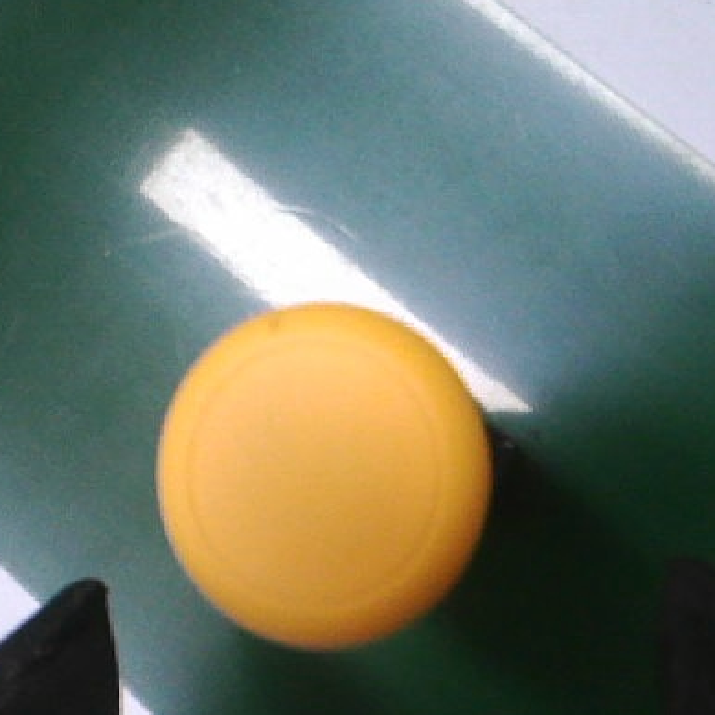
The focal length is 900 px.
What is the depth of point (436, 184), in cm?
17.7
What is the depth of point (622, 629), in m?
0.167
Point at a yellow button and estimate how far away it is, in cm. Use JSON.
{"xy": [324, 471], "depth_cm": 9.9}
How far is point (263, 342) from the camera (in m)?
0.102
